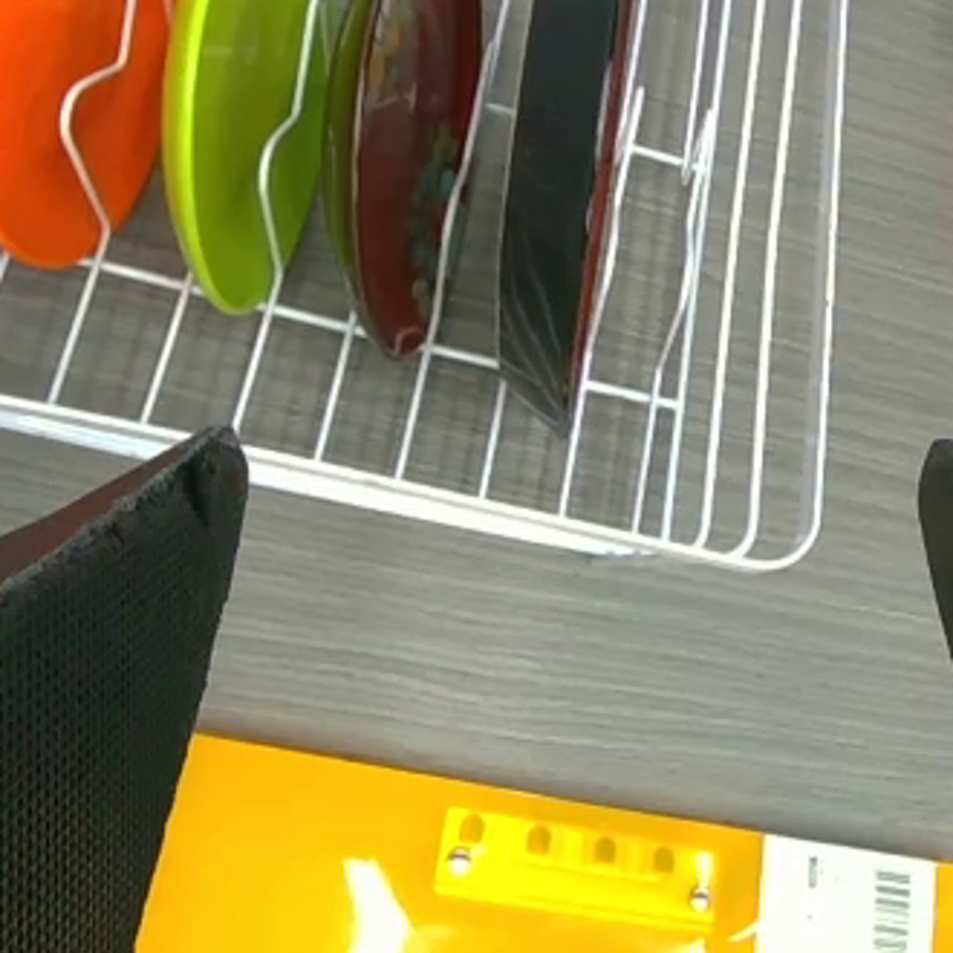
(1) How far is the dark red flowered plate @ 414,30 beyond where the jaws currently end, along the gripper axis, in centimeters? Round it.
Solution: 22 centimeters
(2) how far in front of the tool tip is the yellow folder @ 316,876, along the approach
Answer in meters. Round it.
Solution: 0.01 meters
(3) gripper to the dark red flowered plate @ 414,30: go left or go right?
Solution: left
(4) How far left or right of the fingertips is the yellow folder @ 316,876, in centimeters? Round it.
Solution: left: 9 centimeters
